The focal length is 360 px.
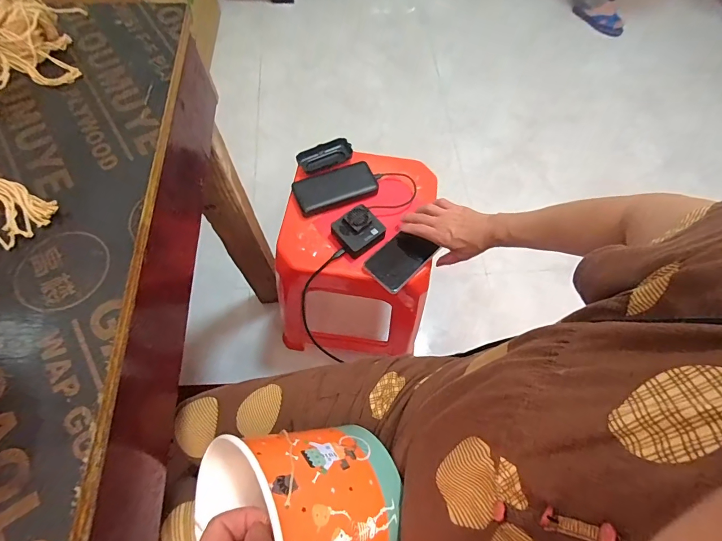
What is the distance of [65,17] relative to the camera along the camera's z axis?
364 mm

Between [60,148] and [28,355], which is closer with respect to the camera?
[28,355]

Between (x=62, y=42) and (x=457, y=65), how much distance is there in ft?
5.29

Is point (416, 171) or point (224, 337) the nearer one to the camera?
point (416, 171)

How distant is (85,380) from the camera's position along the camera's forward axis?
0.768ft

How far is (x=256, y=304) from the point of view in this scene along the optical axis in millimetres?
1062

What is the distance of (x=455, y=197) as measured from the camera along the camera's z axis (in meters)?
1.40

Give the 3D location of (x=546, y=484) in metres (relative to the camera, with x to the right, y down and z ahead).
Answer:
(0.105, 0.121, 0.205)

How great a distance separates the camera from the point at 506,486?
0.23 meters

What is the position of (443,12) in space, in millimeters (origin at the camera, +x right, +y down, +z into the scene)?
(404, -1260, 1773)

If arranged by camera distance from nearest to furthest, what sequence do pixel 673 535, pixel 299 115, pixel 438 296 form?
pixel 673 535
pixel 438 296
pixel 299 115

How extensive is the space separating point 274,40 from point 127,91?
1.32m

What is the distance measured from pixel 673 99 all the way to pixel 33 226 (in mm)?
2278

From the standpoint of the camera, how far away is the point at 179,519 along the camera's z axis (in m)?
0.40

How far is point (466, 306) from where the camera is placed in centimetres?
114.4

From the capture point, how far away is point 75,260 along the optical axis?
26.8 centimetres

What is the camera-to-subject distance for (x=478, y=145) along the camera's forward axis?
144.9 cm

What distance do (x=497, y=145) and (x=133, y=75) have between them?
1388 mm

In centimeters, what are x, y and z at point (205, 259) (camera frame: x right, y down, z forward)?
(-49.5, -3.5, 115.5)

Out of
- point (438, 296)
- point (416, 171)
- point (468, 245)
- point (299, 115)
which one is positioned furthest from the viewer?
point (299, 115)

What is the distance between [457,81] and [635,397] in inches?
63.93

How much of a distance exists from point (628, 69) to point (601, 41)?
181 mm

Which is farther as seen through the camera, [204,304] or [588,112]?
[588,112]
